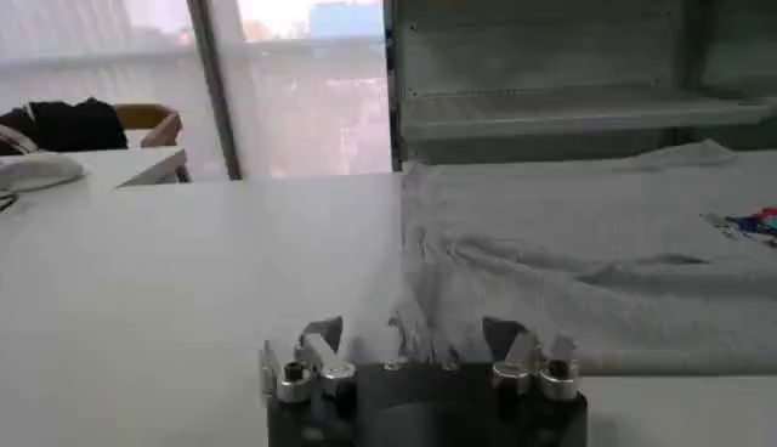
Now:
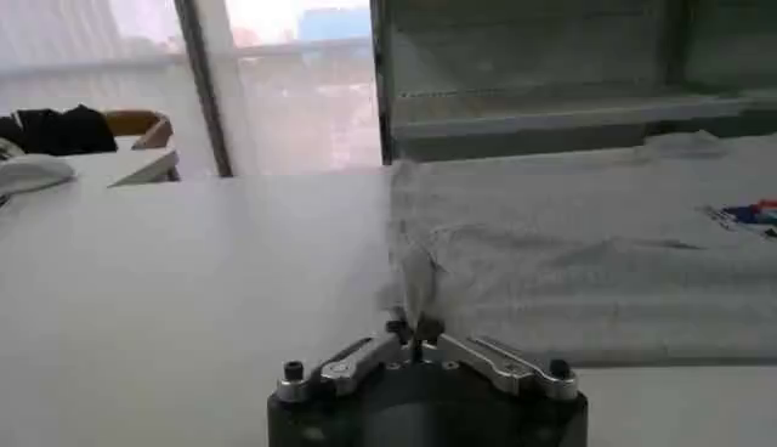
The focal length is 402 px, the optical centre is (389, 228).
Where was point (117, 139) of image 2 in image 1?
[126, 132]
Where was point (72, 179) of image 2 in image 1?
[80, 177]
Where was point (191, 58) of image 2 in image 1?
[200, 49]
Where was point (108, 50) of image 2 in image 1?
[119, 40]
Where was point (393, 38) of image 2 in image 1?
[406, 36]
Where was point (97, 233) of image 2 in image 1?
[105, 237]
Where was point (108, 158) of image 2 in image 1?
[117, 155]
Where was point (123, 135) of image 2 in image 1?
[132, 128]
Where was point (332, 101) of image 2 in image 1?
[341, 97]
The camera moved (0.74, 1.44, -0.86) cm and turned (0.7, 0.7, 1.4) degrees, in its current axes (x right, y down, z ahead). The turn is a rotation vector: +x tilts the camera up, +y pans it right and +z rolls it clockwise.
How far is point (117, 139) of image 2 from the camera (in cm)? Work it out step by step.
Match in image 1: (126, 132)
Lens distortion: small
Without the rotation = (126, 132) rotated by (-0.7, -0.7, -1.4) degrees = (117, 143)
Shift in y = 143 - 139 = 4 px, too small to triangulate
Depth ~ 151.6 cm
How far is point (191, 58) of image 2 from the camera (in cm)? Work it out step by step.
Match in image 1: (200, 49)
Lens distortion: small
Without the rotation = (200, 49) rotated by (-0.7, -0.7, -1.4) degrees = (191, 59)
Shift in y = 59 - 58 = 1 px, too small to triangulate
Depth ~ 151.0 cm
